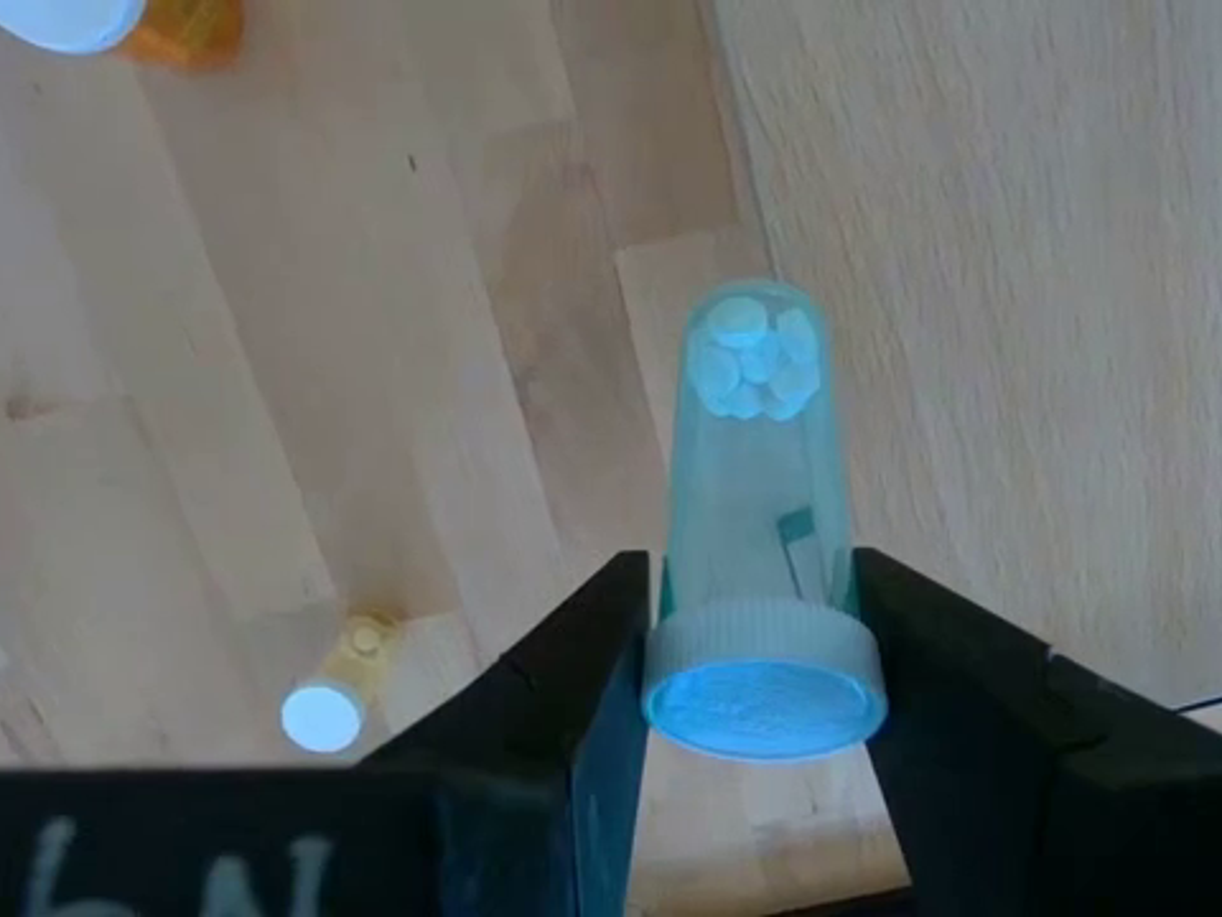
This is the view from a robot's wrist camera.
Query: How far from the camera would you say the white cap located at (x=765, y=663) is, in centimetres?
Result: Roughly 8 centimetres from the viewpoint.
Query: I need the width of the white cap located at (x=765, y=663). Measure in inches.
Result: About 1 inch.
